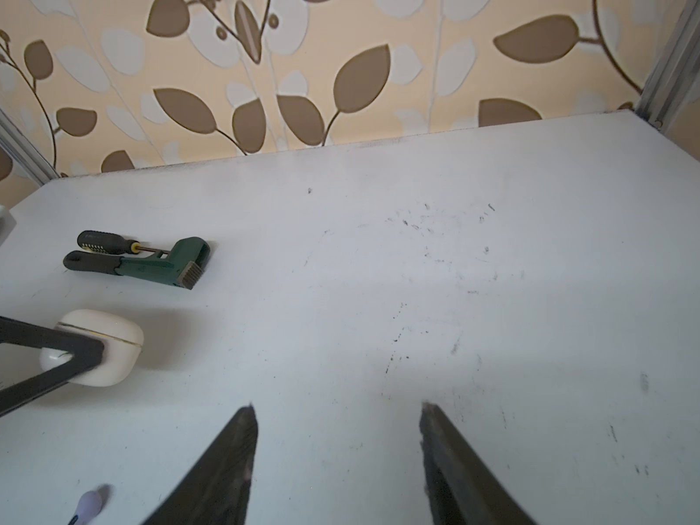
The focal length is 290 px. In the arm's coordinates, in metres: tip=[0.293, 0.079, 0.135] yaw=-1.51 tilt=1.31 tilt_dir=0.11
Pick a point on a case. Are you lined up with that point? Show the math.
Case: at (107, 345)
Going straight down, the gripper lands at: (375, 510)
Error right in the image: about -0.181 m
Error up in the image: about 0.082 m
Image right, in the arm's axes = (cos(yaw), sin(yaw)) = (cos(-1.51), sin(-1.51)) = (0.061, -0.998)
Image up, in the arm's axes = (-sin(yaw), cos(yaw)) = (0.998, 0.061)
Move = error right * image right + error up * image up = -0.181 * (0.061, -0.998) + 0.082 * (0.998, 0.061) = (0.071, 0.186) m
Goal = tip + move = (0.293, 0.079) + (0.071, 0.186) = (0.364, 0.265) m
Length of the move = sqrt(0.071^2 + 0.186^2) = 0.199 m
Lined up (within 0.02 m)? 0.199 >= 0.02, so no
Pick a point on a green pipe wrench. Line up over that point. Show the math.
Green pipe wrench: at (161, 266)
Going straight down, the gripper lands at: (375, 510)
Error right in the image: about -0.229 m
Error up in the image: about 0.215 m
Image right, in the arm's axes = (cos(yaw), sin(yaw)) = (cos(-1.51), sin(-1.51)) = (0.061, -0.998)
Image up, in the arm's axes = (-sin(yaw), cos(yaw)) = (0.998, 0.061)
Move = error right * image right + error up * image up = -0.229 * (0.061, -0.998) + 0.215 * (0.998, 0.061) = (0.201, 0.242) m
Goal = tip + move = (0.293, 0.079) + (0.201, 0.242) = (0.494, 0.321) m
Length of the move = sqrt(0.201^2 + 0.242^2) = 0.315 m
Already lined up (within 0.02 m)? 0.315 >= 0.02, so no
